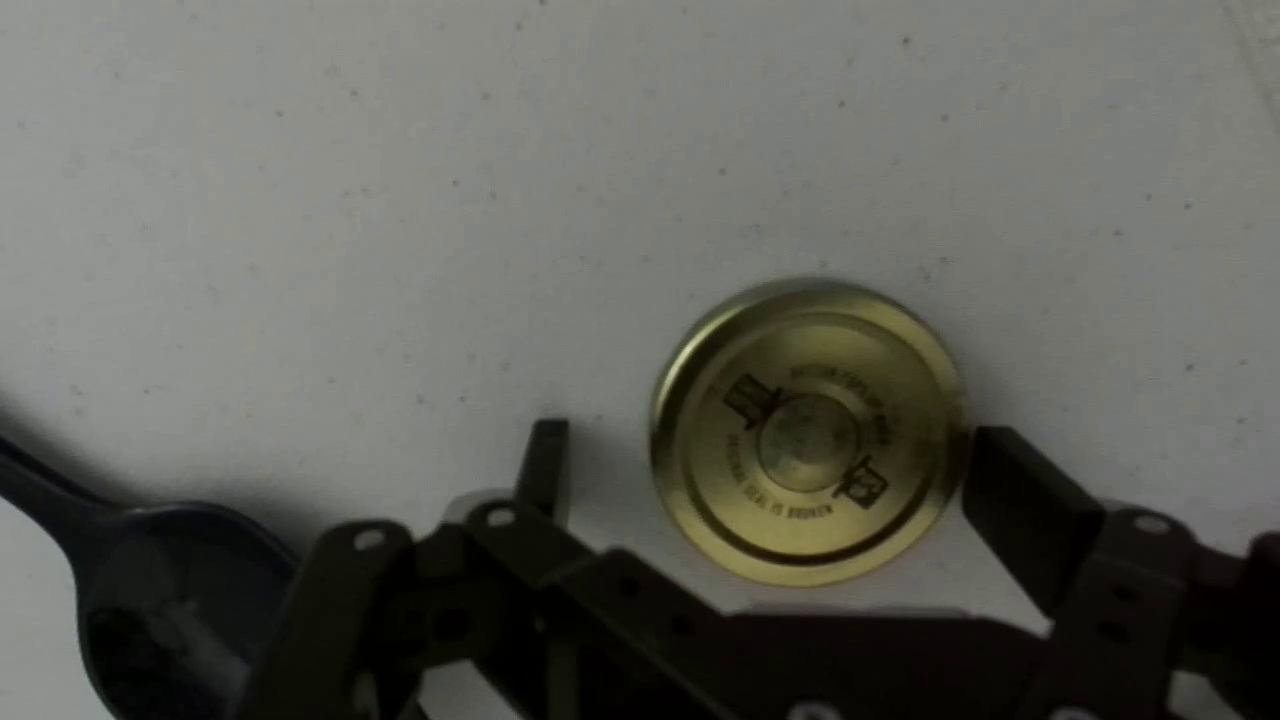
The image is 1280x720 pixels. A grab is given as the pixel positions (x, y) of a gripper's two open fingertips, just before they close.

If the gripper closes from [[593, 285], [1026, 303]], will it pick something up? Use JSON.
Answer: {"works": false, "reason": "slips"}

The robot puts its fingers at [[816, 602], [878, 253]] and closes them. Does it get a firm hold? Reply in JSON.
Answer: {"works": true}

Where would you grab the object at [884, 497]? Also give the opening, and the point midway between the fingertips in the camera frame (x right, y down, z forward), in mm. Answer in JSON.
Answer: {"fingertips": [[638, 551], [981, 306]], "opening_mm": 88, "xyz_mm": [35, 15, 155]}

